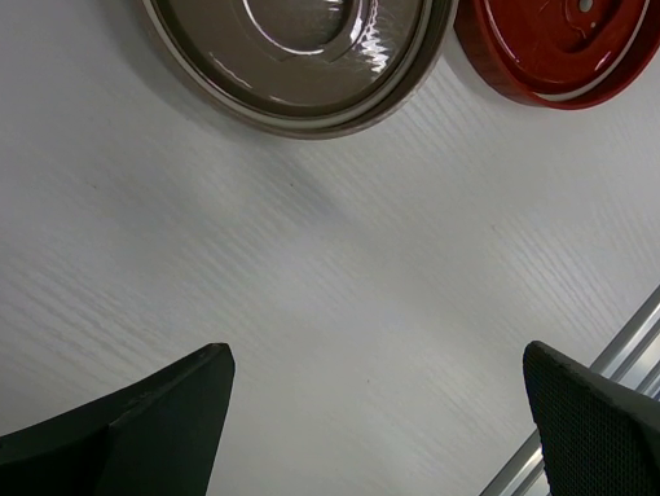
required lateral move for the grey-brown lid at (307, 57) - left
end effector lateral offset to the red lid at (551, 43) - right 78 millimeters
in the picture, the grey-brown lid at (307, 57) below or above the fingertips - above
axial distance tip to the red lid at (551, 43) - 147 millimeters
